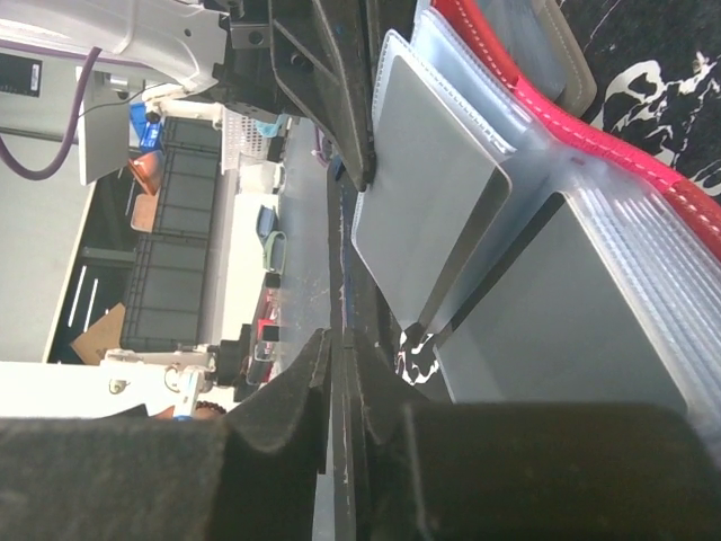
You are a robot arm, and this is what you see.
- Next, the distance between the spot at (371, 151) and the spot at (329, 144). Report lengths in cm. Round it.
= 45
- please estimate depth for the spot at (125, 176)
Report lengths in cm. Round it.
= 300
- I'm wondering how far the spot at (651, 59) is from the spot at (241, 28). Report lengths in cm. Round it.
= 15
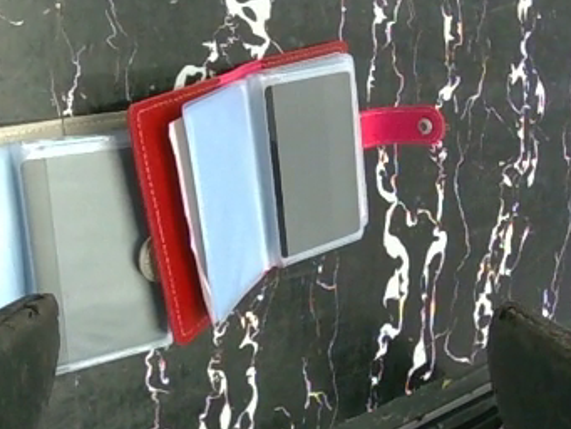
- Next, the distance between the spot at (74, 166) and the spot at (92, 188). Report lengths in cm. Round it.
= 1
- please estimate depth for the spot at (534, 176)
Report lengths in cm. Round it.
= 56
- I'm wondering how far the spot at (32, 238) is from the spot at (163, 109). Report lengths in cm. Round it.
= 7
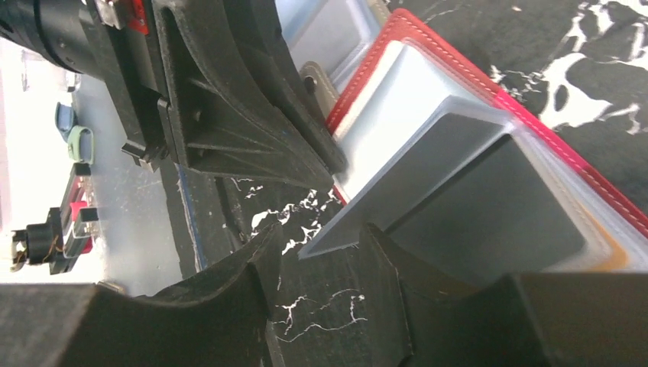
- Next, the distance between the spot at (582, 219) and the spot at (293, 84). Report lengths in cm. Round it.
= 13
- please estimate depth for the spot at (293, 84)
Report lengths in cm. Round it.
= 16
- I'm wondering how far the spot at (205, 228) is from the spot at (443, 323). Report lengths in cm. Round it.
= 34
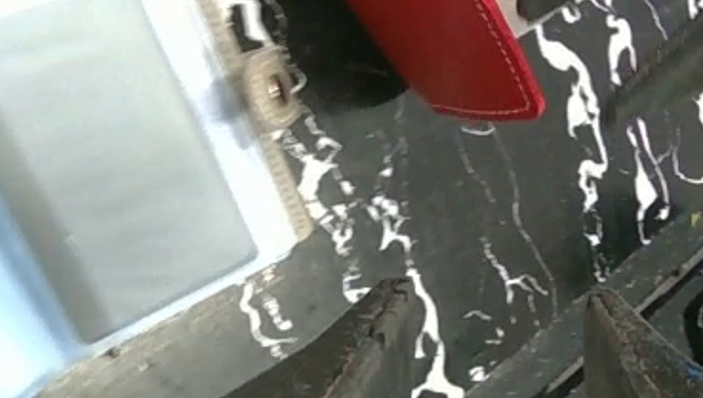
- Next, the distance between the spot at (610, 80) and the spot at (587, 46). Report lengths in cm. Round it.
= 2
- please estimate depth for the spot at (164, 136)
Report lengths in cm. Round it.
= 24
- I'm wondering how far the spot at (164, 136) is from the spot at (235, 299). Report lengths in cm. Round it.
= 6
